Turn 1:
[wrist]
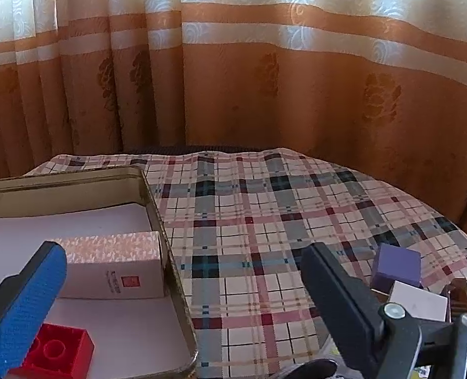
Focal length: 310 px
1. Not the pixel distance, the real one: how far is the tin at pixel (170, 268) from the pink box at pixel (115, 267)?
3.3 cm
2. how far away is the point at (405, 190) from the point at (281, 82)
29.1 cm
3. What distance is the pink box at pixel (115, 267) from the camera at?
17.1 cm
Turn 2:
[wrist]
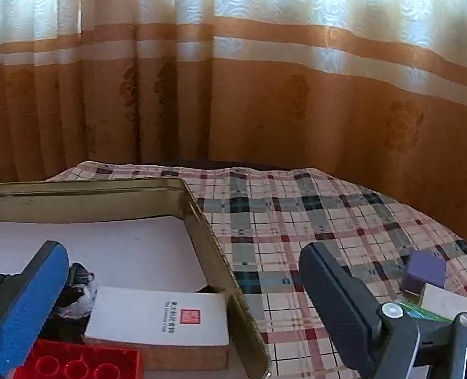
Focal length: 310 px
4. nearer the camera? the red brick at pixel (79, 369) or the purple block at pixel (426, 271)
the red brick
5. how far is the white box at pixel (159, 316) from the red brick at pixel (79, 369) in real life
5.4 cm
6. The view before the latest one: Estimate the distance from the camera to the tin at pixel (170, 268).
17.6 cm
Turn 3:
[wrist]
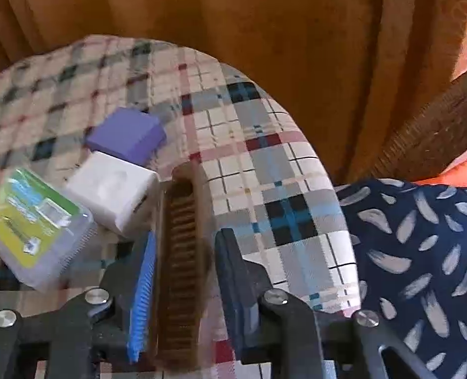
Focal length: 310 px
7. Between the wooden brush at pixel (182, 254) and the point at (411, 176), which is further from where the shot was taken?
the point at (411, 176)
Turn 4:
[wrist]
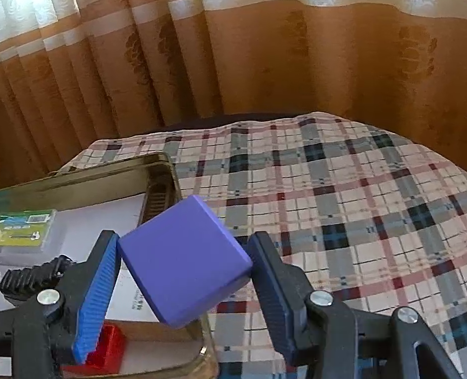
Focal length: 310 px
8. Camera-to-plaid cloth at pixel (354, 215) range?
25.4 cm
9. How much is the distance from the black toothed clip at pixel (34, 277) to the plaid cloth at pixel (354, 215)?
25.5 cm
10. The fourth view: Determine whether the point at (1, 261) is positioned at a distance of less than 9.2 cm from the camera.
no
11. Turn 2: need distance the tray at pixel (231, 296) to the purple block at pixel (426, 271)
17.6 cm
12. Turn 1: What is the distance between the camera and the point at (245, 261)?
24.5 cm
